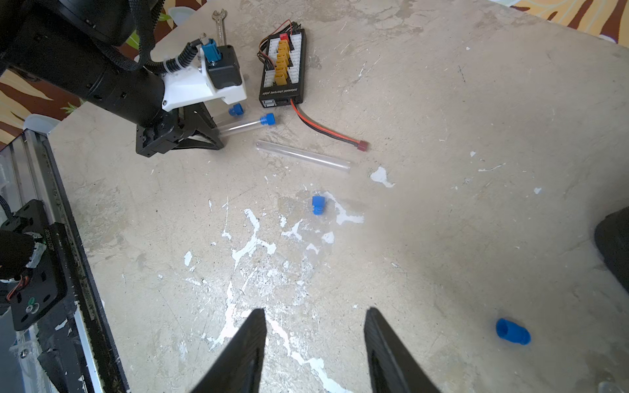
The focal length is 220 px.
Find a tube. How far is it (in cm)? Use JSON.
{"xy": [272, 148], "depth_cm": 32.1}
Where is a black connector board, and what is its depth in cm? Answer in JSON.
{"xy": [276, 94], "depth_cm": 34.1}
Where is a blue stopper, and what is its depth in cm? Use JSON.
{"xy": [509, 330], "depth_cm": 19.3}
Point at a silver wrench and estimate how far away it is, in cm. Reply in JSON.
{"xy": [217, 15], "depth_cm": 47.1}
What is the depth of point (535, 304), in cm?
20.7
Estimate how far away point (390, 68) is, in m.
0.34
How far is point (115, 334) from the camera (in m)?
0.28
